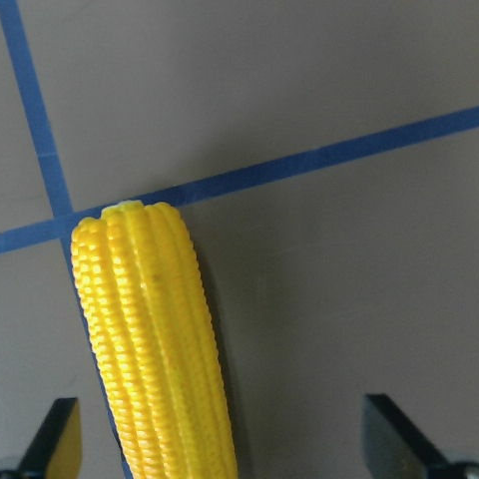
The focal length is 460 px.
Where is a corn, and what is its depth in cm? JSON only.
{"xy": [137, 276], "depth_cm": 17.8}
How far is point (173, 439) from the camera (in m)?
0.18
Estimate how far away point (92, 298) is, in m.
0.18
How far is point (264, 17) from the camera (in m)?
0.21
